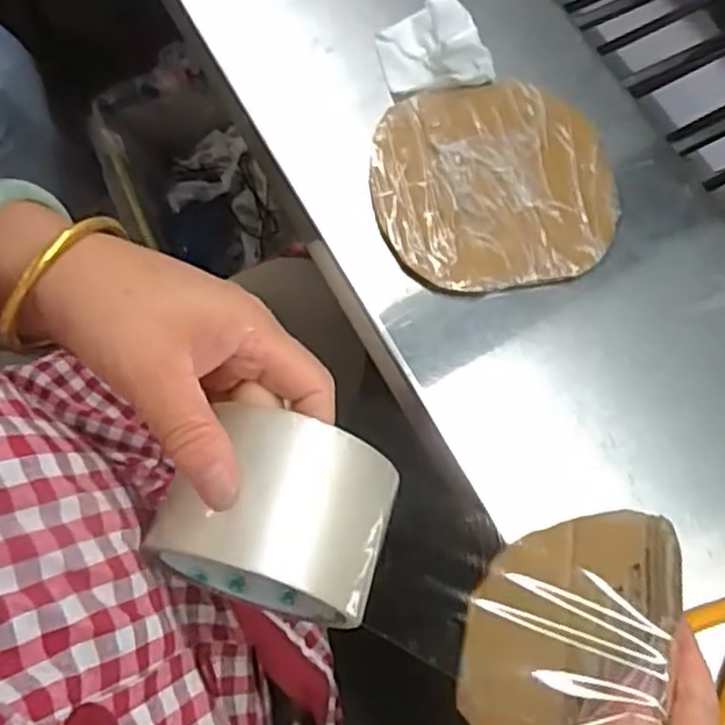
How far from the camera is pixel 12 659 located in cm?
22.8

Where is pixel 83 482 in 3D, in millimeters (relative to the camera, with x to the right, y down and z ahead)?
(-101, 43, 272)

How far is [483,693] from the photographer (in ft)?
1.112

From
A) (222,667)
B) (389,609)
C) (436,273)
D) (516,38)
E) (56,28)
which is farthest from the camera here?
(56,28)

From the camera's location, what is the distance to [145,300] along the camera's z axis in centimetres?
26.9

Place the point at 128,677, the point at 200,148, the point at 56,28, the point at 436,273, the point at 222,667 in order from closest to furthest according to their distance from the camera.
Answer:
the point at 128,677
the point at 222,667
the point at 436,273
the point at 200,148
the point at 56,28

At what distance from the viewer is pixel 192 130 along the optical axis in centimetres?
94.6

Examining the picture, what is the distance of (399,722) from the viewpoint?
0.995 m

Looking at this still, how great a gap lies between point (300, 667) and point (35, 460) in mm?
248

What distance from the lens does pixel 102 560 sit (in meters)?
0.261

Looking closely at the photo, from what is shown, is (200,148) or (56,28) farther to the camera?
(56,28)

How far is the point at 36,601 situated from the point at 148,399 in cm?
7.3

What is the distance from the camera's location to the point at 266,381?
0.295 meters

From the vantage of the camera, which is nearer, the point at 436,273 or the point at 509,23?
the point at 436,273

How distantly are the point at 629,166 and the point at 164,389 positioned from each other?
0.375 metres

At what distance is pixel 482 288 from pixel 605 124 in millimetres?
160

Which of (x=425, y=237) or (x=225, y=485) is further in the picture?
(x=425, y=237)

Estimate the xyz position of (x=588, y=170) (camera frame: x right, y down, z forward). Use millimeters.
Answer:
(148, -126, 493)

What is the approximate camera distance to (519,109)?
49.9 centimetres

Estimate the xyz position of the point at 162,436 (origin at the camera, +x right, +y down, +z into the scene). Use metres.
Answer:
(-0.070, 0.026, 0.263)

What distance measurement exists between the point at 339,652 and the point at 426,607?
0.818 m

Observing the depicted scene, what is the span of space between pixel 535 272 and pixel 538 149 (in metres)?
0.087

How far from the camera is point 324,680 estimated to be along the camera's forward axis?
44.1cm
